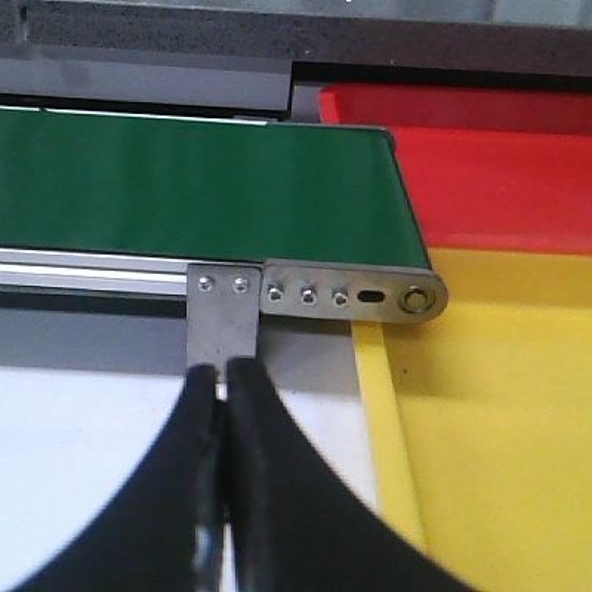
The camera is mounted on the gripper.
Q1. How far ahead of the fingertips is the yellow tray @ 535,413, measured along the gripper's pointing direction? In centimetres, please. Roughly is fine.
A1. Roughly 19 centimetres.

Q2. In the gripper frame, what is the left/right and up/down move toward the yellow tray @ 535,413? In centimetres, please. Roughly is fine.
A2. It's 14 centimetres to the right and 13 centimetres down in the gripper's frame.

